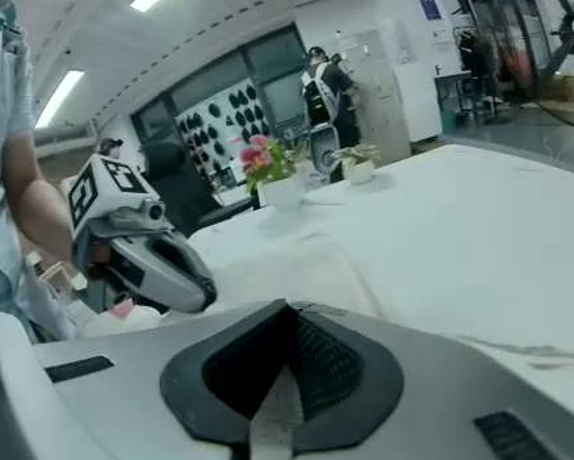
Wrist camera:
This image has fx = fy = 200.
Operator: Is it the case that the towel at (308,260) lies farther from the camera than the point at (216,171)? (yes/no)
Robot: No
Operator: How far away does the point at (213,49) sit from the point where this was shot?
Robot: 2.21 m
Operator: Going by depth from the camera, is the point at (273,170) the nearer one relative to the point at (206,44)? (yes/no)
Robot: Yes
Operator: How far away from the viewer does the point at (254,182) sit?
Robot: 0.38 m
